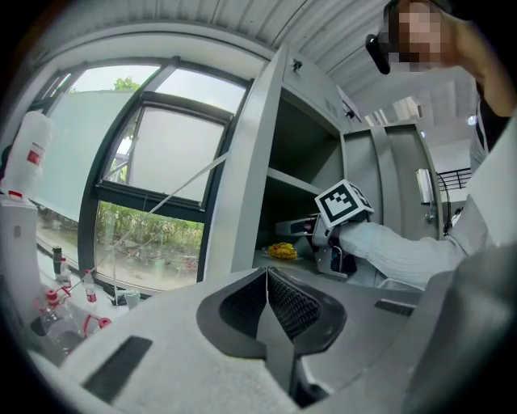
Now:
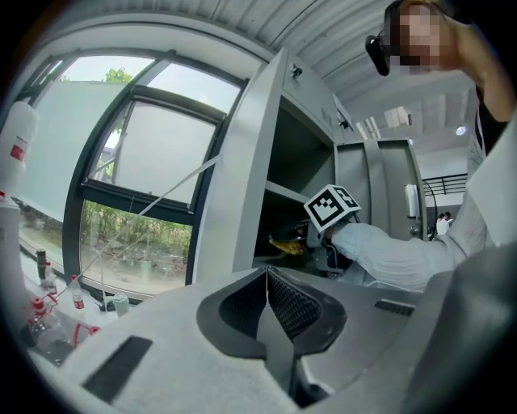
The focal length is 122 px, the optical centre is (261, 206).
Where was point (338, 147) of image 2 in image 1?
[345, 136]
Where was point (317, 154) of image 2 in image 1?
[324, 145]
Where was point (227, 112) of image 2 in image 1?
[234, 113]
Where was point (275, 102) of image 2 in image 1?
[275, 95]
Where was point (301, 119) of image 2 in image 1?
[304, 109]
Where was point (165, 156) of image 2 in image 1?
[175, 157]
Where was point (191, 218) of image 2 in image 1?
[202, 216]
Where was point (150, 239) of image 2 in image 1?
[164, 239]
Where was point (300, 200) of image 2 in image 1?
[310, 190]
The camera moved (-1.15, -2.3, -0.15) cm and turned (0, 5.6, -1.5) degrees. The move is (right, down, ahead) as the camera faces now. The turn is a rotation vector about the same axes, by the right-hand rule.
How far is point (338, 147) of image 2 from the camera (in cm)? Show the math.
Same point in image 1: (345, 136)
Lens distortion: too large to triangulate
Estimated depth ≈ 34.9 cm
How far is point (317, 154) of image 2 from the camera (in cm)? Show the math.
Same point in image 1: (324, 145)
Lens distortion: too large to triangulate
Estimated depth ≈ 43.0 cm
